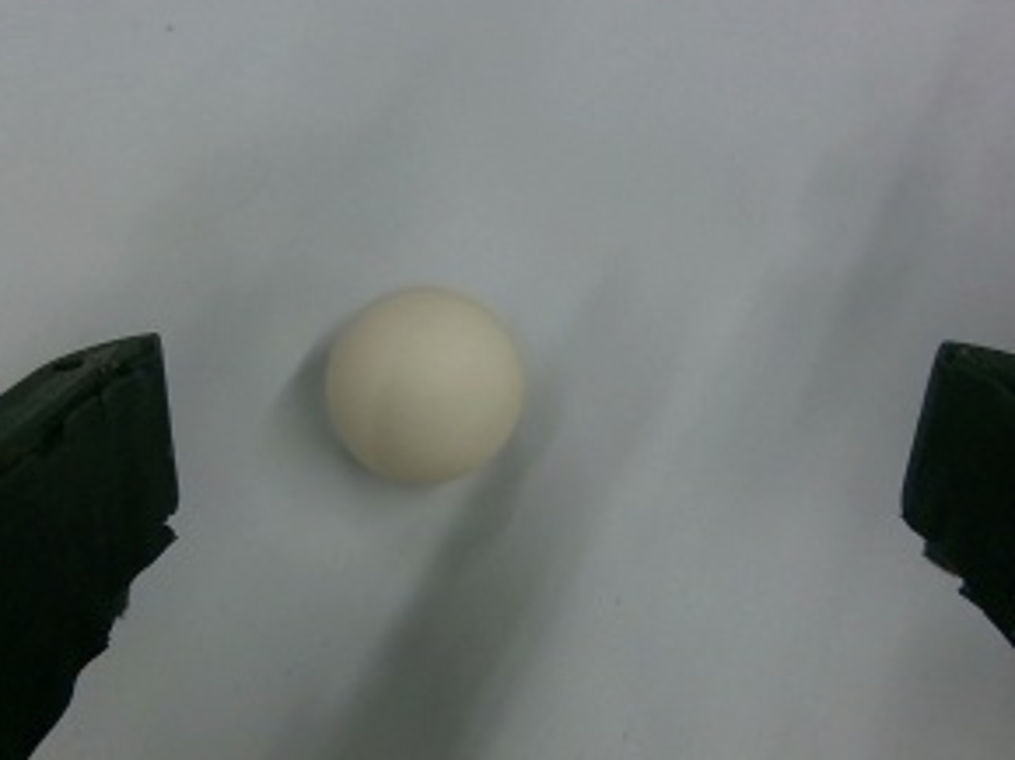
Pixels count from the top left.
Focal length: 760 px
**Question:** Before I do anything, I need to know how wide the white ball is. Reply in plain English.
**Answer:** Probably around 39 mm.

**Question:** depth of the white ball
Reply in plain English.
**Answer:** It's about 138 mm away.

